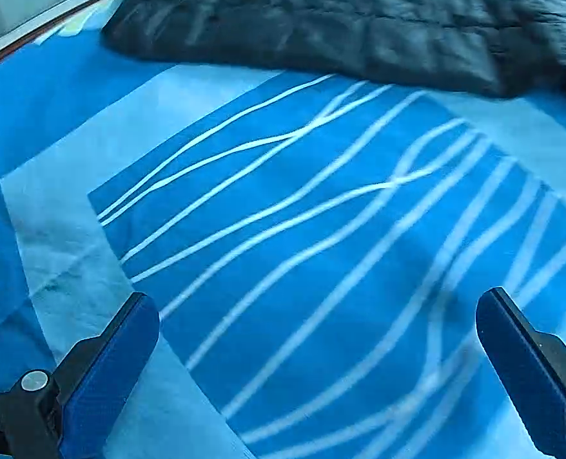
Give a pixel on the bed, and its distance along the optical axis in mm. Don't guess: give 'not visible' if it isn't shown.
(314, 271), 123 millimetres
